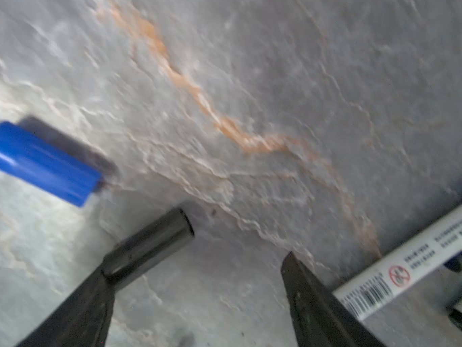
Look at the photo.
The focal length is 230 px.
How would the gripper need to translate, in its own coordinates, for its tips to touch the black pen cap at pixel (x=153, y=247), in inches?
0.7 left, 0.5 up and 0.1 forward
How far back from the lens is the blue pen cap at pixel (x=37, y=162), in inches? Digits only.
2.9
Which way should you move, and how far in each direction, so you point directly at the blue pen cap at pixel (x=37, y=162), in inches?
2.0 left and 1.9 up
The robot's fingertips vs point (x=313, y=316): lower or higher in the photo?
higher
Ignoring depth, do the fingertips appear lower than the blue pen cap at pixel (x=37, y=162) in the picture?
yes
